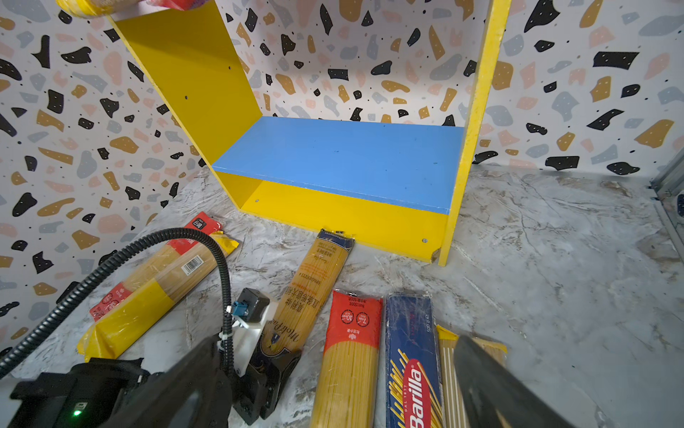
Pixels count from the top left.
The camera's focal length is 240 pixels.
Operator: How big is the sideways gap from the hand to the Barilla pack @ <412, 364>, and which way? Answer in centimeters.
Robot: right 10.1
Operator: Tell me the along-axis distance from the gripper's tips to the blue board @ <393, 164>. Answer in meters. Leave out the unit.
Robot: 0.347
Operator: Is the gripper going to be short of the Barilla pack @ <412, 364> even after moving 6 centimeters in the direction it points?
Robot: yes
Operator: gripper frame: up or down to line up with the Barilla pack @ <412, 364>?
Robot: down
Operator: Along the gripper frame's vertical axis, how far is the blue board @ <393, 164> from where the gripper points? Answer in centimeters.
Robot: down 3.2
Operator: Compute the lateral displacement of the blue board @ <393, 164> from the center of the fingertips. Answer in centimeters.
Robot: right 10.3
